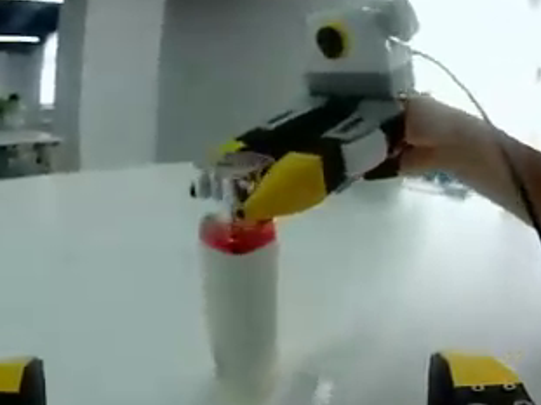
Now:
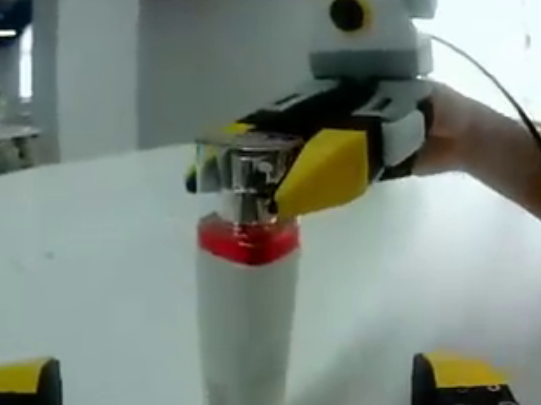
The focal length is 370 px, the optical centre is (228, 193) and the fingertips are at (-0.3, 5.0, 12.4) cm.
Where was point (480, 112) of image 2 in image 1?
[463, 119]
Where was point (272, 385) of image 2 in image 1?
[259, 358]
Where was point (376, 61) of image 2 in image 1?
[358, 82]
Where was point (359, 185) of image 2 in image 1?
[316, 196]
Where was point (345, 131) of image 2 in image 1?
[306, 154]
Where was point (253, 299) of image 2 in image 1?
[241, 284]
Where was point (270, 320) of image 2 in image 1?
[255, 301]
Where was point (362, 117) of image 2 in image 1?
[328, 139]
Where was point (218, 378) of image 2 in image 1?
[218, 347]
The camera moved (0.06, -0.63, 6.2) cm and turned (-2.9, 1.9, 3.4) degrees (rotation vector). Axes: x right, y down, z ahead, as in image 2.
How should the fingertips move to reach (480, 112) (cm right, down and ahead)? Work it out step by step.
Match in image 1: (463, 119)
Lens distortion: too large to triangulate
Estimated depth ≈ 21.0 cm
Right of the camera ≈ 17.7 cm
Down from the camera ≈ -5.7 cm
Offset = (right, down, depth) - fingertips = (17.7, -5.7, 21.0) - (-0.3, 5.0, 12.4) = (18.0, -10.7, 8.6) cm
Between the fingers? no
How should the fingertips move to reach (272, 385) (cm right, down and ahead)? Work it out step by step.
Match in image 1: (259, 358)
Lens distortion: too large to triangulate
Estimated depth ≈ 17.3 cm
Right of the camera ≈ 2.3 cm
Down from the camera ≈ 10.0 cm
Offset = (right, down, depth) - fingertips = (2.3, 10.0, 17.3) - (-0.3, 5.0, 12.4) = (2.6, 5.0, 4.9) cm
Between the fingers? no
